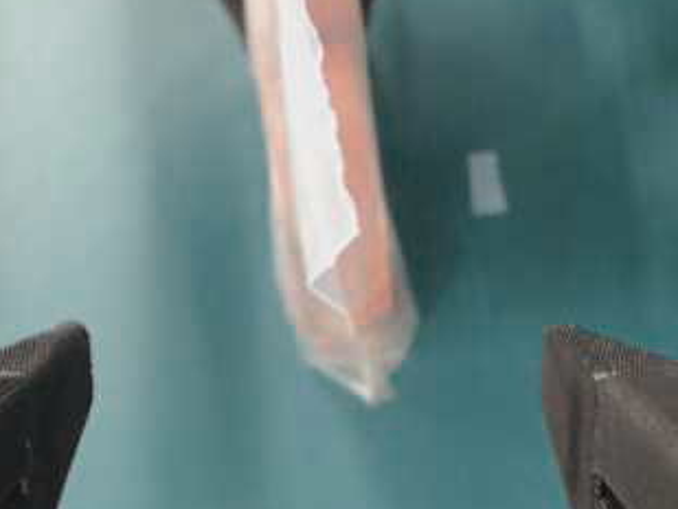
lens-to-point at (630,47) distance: 41.3 centimeters
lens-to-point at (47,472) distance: 14.1 centimeters
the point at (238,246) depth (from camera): 39.9 centimeters
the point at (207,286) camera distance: 39.5 centimeters
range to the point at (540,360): 38.4 centimeters
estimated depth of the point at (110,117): 41.3 centimeters
